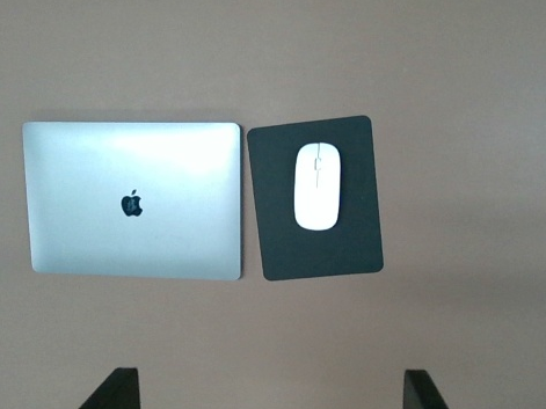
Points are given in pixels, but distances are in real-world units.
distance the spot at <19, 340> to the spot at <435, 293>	60.6 cm.
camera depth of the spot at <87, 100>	62.9 cm.
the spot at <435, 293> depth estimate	58.9 cm.
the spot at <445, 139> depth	57.1 cm.
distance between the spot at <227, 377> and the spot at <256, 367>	4.5 cm.
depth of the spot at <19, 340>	67.6 cm.
